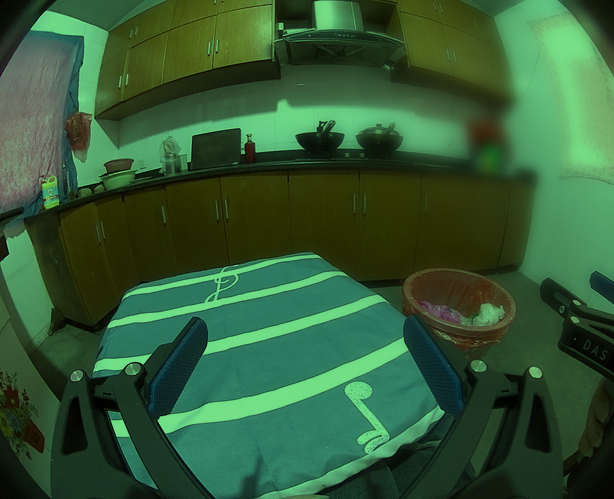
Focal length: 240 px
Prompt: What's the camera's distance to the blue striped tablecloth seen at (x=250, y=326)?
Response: 0.39 m

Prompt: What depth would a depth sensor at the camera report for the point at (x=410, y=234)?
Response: 1.32 m

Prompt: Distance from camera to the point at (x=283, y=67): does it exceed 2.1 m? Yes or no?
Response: no

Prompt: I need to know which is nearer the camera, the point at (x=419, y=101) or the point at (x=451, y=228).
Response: the point at (x=451, y=228)

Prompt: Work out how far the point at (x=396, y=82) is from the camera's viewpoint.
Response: 1.47 m

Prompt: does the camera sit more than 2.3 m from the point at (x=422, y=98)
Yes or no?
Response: no

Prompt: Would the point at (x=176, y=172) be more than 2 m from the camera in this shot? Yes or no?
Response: no

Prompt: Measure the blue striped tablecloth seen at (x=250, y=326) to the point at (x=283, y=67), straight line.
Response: 1.90 m

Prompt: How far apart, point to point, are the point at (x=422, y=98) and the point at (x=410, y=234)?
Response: 1.23 m

